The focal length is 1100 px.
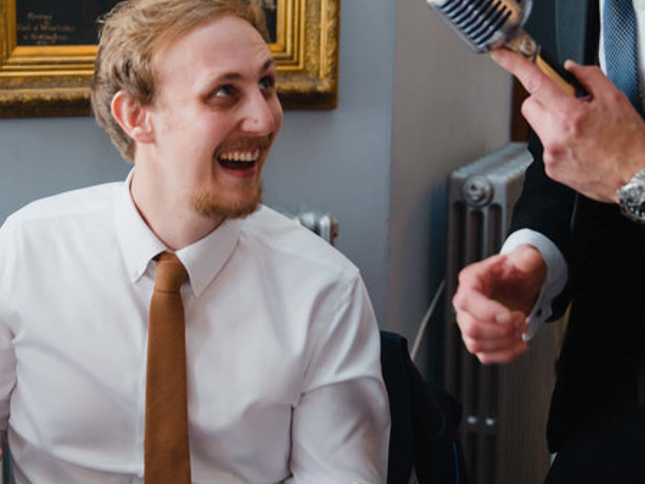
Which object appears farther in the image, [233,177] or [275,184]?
[275,184]

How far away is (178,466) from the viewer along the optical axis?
1.64 m

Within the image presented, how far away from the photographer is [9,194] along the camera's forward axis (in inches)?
96.0

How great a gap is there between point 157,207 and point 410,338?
1.14 m

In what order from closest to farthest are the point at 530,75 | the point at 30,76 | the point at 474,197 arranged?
the point at 530,75 < the point at 30,76 < the point at 474,197

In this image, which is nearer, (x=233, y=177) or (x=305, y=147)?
(x=233, y=177)

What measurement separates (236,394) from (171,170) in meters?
0.40

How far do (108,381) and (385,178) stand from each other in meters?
1.07

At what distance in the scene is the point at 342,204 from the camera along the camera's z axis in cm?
265

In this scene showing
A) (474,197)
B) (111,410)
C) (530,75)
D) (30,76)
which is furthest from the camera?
(474,197)

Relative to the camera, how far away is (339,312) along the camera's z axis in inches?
72.6

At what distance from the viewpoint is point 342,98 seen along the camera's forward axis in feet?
8.56

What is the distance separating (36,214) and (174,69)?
0.35 m

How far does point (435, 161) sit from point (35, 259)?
1421 millimetres

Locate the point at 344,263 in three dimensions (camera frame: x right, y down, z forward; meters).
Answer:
(0.04, 0.04, 1.89)

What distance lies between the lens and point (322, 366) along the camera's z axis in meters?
1.82

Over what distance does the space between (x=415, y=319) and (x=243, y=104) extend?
117 centimetres

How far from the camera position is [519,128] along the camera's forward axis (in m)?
3.96

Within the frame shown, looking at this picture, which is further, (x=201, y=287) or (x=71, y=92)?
(x=71, y=92)

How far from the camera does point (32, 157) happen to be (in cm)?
244

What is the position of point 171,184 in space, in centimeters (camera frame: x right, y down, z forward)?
(-26, -10, 187)

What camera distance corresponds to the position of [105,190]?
1.98 meters

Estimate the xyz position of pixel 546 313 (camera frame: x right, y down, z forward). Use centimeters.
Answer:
(36, 12, 187)
